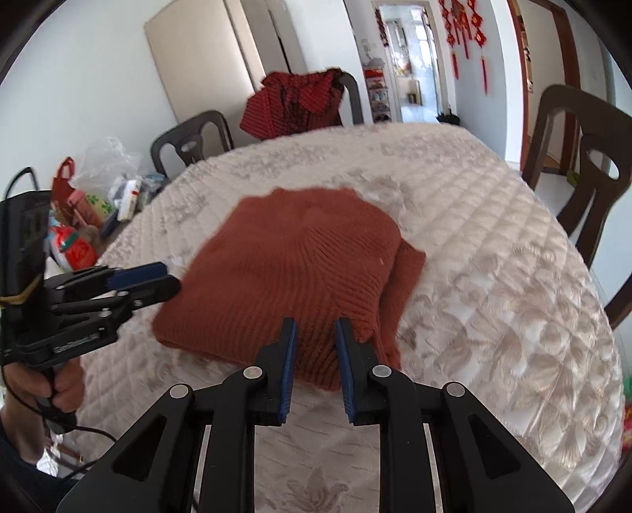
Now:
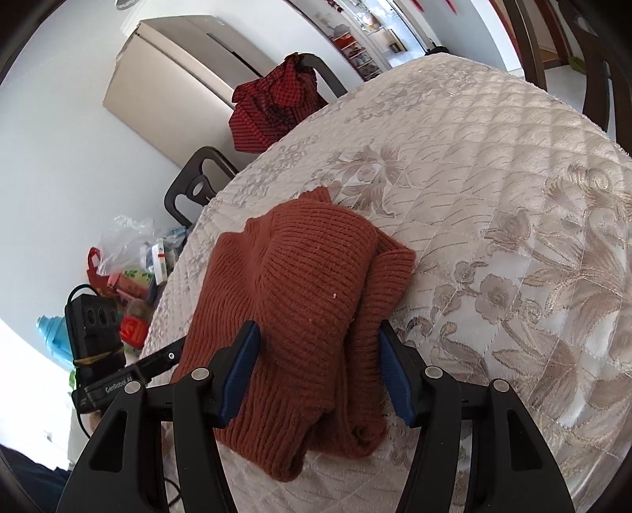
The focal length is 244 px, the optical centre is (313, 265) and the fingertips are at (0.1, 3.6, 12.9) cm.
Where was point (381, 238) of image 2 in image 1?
[402, 241]
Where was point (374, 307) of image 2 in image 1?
[399, 280]
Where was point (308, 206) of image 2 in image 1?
[353, 198]
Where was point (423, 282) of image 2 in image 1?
[426, 276]
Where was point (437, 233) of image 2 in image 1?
[438, 250]
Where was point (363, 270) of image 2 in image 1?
[394, 256]
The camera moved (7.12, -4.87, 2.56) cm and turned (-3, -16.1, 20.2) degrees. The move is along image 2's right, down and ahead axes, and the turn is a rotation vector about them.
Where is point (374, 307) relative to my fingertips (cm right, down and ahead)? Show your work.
In image 1: (399, 280)
Lens distortion: small
Without the rotation = (399, 280) rotated by (3, 16.1, -20.2) degrees = (483, 220)
Disparity in x = 483 - 374 = 109 px
Pixels from centre = 483 - 313 = 170 px
Depth = (focal length * move right - pixels from centre * move ahead) / disparity = (244 * 7.12 - 170 * 2.56) / 109 = (1737.28 - 435.2) / 109 = 1302.08 / 109 = 11.9 cm
Right of the camera = (x - centre x) * depth / focal length = (374 - 313) * 11.9 / 244 = 3.0 cm
Down from the camera = (y - centre y) * depth / focal length = (307 - 265) * 11.9 / 244 = 2.0 cm
Offset = (right, down, depth) - fingertips = (3.0, 2.0, 11.9) - (0.1, 3.6, 12.9) = (2.9, -1.6, -1.0) cm
Between the fingers? maybe
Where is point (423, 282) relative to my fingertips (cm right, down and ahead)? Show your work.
In image 1: (426, 276)
Lens distortion: too large to triangulate
Depth by eye ~ 12.0 cm
Right of the camera ~ 5.8 cm
Down from the camera ~ 0.9 cm
Offset = (right, down, depth) - fingertips = (5.8, 0.9, 12.0) - (0.1, 3.6, 12.9) = (5.7, -2.7, -0.9) cm
Between the fingers? no
